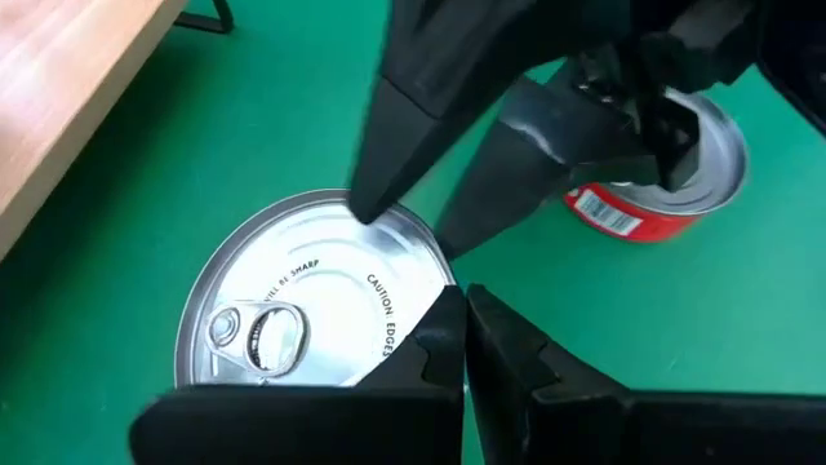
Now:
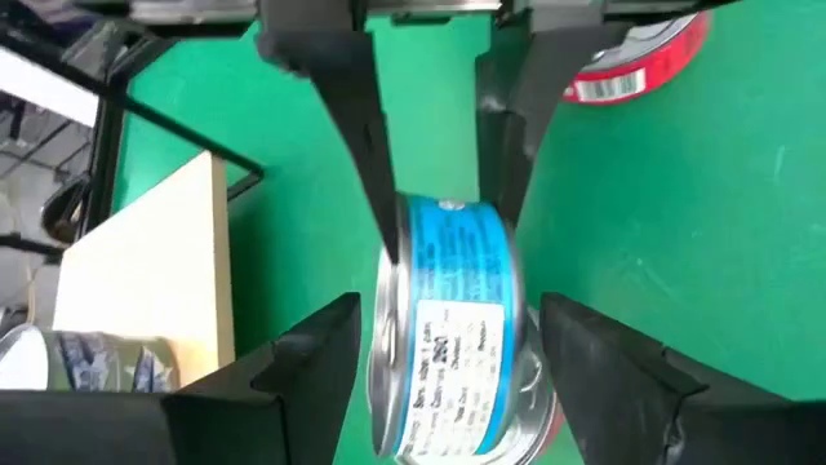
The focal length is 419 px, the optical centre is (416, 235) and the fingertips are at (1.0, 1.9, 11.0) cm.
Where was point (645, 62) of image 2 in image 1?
[645, 216]
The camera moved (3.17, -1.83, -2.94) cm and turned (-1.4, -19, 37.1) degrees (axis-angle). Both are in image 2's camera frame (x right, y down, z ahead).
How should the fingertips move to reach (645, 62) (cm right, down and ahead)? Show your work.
Match in image 1: (645, 216)
Lens distortion: small
With the camera's turn undone = (645, 216) rotated by (1.4, 19, -37.1) degrees = (779, -24)
Parallax in x = 779 - 645 = 134 px
Pixels from centre = 779 - 416 = 363 px
Depth = (focal length * move right - pixels from centre * move ahead) / parallax = (419 * 3.17 - 363 * (-2.94)) / 134 = (1328.23 - (-1067.22)) / 134 = 2395.45 / 134 = 17.9 cm
Right of the camera: about 9.9 cm
Down from the camera: about -7.5 cm
Offset = (right, down, depth) - fingertips = (9.9, -7.5, 17.9) - (1.0, 1.9, 11.0) = (8.9, -9.4, 6.9) cm
Is that point where the fingertips would close? no
